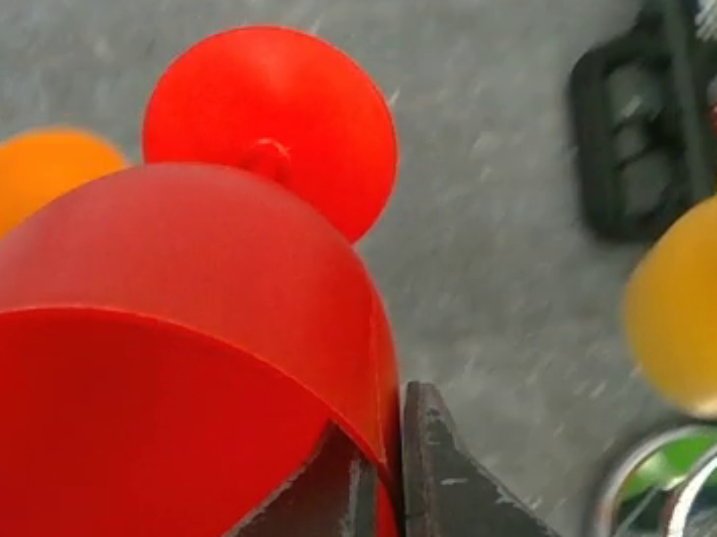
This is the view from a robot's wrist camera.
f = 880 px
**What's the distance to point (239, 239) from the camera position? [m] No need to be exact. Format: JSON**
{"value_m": 0.13}

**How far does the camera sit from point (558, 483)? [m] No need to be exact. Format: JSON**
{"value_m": 0.49}

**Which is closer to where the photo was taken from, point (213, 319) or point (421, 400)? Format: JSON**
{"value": "point (213, 319)"}

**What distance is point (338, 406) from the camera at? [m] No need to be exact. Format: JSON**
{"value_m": 0.11}

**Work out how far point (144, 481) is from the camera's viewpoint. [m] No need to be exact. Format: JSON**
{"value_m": 0.16}

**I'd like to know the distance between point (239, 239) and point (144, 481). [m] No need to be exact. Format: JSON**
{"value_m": 0.06}

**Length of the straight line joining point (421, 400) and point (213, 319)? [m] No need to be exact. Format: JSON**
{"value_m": 0.04}

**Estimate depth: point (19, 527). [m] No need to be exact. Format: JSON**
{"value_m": 0.15}

